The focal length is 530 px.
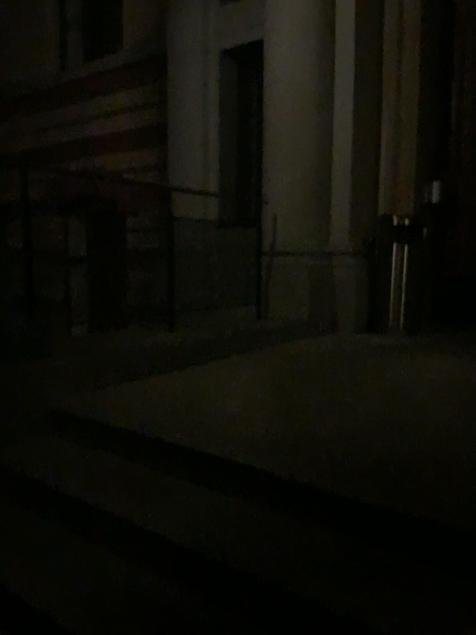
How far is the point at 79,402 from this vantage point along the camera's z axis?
2545 millimetres

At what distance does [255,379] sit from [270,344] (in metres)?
0.94

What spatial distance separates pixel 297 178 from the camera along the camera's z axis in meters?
4.72

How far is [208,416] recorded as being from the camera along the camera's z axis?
7.50 ft

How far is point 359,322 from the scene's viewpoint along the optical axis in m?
4.67

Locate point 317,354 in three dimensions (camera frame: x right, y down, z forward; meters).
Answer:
(0.55, 0.30, 3.64)

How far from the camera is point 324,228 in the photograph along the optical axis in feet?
16.0

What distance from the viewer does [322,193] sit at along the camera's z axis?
191 inches

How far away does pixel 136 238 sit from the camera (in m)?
3.51

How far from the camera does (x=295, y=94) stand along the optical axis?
4617 mm

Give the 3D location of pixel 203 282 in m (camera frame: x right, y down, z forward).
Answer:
(-0.26, -0.21, 4.11)

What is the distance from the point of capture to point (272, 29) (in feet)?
14.9

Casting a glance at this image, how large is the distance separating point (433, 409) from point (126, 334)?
1788 millimetres

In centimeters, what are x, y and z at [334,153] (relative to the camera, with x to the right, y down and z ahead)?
(87, -140, 477)

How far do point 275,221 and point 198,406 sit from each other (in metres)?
2.63
